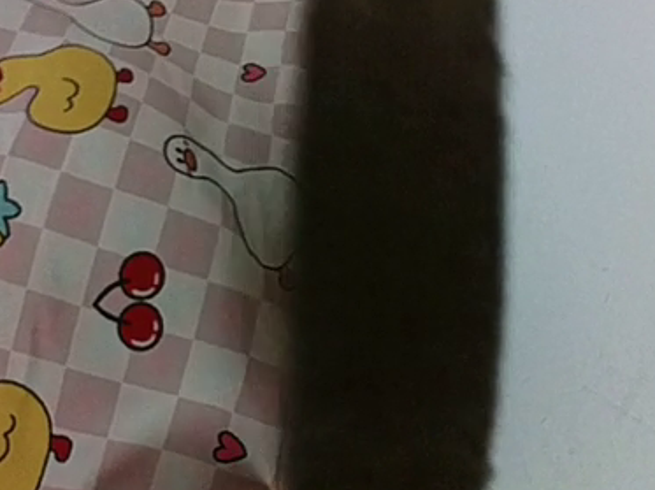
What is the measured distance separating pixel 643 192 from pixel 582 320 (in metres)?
0.092

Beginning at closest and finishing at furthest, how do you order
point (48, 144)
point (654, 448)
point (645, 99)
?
point (48, 144), point (654, 448), point (645, 99)

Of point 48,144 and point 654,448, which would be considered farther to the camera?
point 654,448

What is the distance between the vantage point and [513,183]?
31.8cm

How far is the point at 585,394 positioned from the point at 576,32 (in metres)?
0.243

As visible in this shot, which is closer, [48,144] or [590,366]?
[48,144]

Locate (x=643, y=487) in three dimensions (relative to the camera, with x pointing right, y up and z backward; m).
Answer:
(0.149, -0.115, -0.243)

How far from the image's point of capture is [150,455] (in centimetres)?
13.8

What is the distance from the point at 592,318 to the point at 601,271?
27 millimetres

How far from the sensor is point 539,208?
310 mm

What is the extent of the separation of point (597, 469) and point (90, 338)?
0.230 meters

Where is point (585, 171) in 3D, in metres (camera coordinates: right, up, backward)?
(0.146, 0.042, -0.319)

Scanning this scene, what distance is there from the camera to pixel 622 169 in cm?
31.8

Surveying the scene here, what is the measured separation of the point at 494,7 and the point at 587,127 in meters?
0.111

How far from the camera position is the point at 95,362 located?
0.138 metres

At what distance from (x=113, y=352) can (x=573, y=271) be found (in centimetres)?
23.6

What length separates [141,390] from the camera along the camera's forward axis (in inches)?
5.54

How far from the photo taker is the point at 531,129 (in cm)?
33.3

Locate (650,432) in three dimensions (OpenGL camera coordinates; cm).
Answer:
(15.6, -9.1, -25.4)

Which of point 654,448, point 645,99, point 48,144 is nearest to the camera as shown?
point 48,144

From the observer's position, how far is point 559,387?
0.880 ft

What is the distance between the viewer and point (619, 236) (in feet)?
0.986
